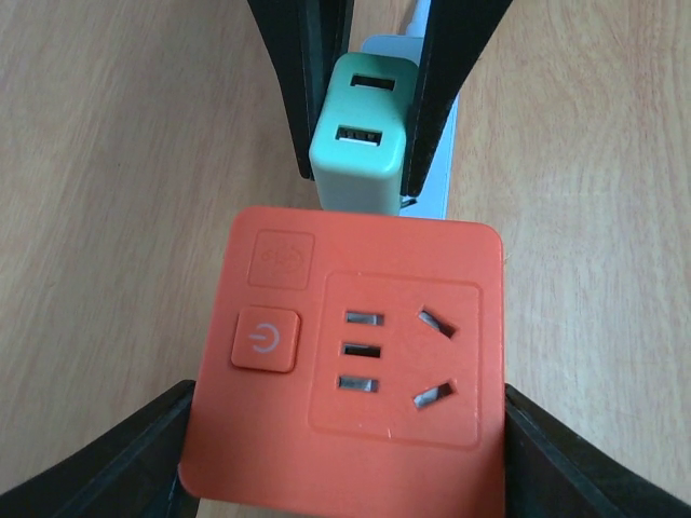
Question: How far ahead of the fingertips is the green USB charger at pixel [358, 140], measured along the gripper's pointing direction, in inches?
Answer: The along-axis distance from the fingertips to the green USB charger at pixel [358, 140] works out to 1.8 in.

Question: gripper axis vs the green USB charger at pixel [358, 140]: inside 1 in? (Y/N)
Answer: N.

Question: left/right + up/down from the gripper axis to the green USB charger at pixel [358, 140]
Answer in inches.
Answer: Aligning the claw with the green USB charger at pixel [358, 140] in the end effector's frame takes 0.1 in right and 2.0 in up.

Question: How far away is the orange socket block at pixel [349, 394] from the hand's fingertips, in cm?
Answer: The orange socket block at pixel [349, 394] is located 1.9 cm from the end effector's fingertips.

